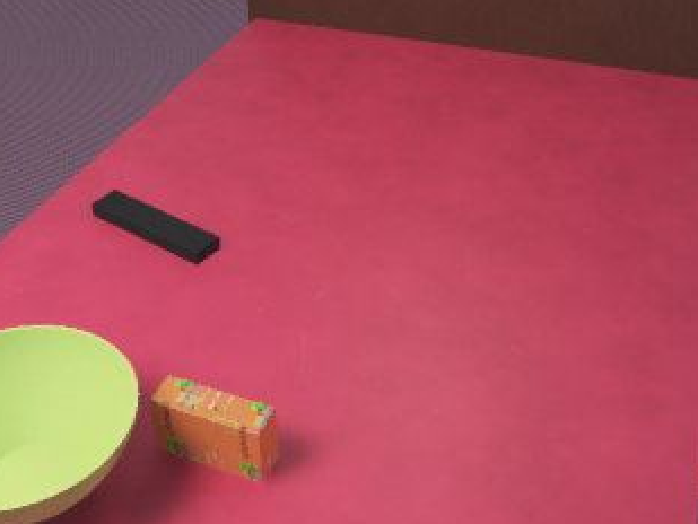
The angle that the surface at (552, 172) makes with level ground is 0°.
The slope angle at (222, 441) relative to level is 90°.
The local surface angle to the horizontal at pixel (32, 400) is 50°.
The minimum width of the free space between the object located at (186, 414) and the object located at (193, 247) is 19.7 centimeters.
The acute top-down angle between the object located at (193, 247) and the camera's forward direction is 55°.
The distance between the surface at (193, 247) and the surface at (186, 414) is 24.8 centimeters.
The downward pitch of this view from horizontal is 37°.
